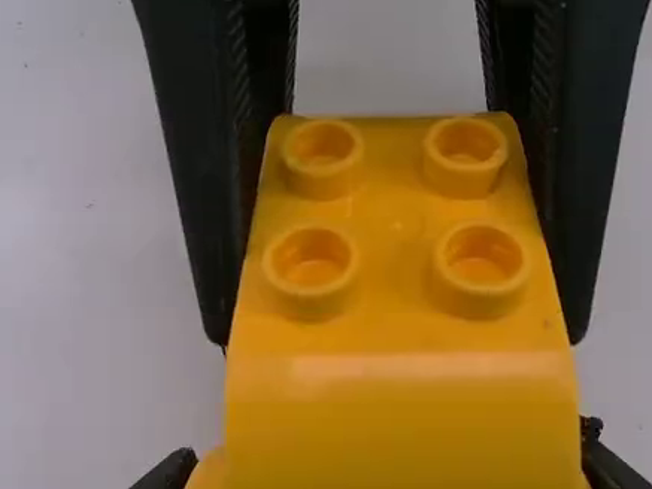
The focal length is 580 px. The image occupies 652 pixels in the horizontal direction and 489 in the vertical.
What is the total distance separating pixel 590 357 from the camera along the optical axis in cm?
11.8

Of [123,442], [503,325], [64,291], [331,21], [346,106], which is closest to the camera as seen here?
[503,325]

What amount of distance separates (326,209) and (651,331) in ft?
0.293

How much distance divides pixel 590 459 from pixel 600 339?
0.047 m

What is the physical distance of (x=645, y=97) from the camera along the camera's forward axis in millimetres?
169

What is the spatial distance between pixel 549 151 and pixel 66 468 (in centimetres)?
10.3

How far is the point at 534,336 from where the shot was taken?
58 mm

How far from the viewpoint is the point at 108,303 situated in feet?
0.446

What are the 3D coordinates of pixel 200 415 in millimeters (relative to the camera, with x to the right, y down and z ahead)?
(-25, 34, 117)

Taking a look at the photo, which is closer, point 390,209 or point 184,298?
point 390,209

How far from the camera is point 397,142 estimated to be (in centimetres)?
7.8

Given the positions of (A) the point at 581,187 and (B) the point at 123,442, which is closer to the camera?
(A) the point at 581,187

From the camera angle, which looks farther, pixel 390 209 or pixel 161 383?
pixel 161 383

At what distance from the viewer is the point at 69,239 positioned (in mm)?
149

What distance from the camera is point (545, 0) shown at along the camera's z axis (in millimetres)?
65

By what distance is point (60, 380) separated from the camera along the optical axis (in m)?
0.125

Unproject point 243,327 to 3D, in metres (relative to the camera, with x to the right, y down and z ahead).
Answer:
(-0.009, 0.009, 0.062)

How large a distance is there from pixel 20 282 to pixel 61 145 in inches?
1.85

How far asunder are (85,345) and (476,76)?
5.22 inches

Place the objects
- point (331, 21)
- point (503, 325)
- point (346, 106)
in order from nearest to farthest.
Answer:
1. point (503, 325)
2. point (346, 106)
3. point (331, 21)

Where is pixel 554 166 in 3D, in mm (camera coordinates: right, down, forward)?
(26, -9, 63)

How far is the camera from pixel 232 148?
0.065 metres

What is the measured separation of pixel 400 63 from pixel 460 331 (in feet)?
0.470
